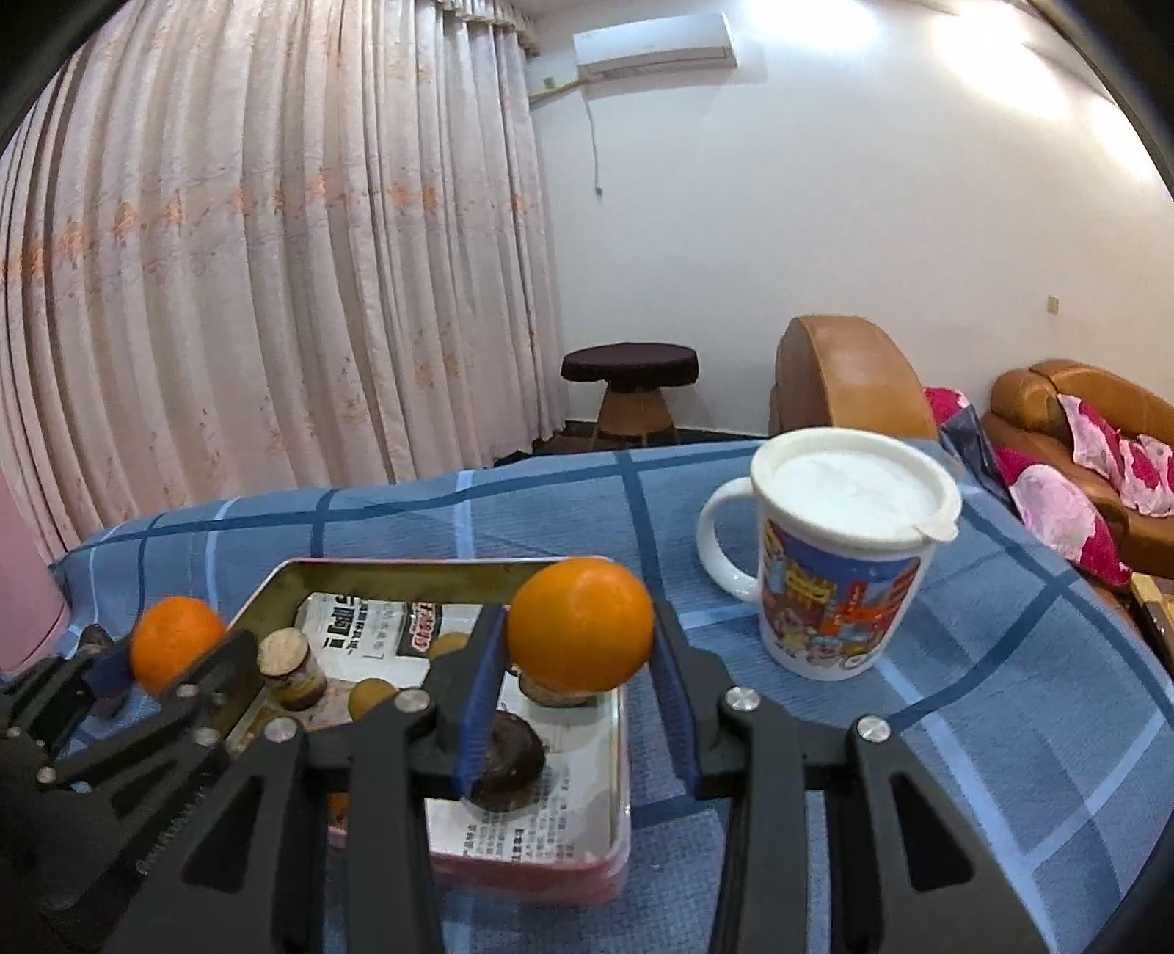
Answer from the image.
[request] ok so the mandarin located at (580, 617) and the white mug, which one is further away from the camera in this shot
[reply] white mug
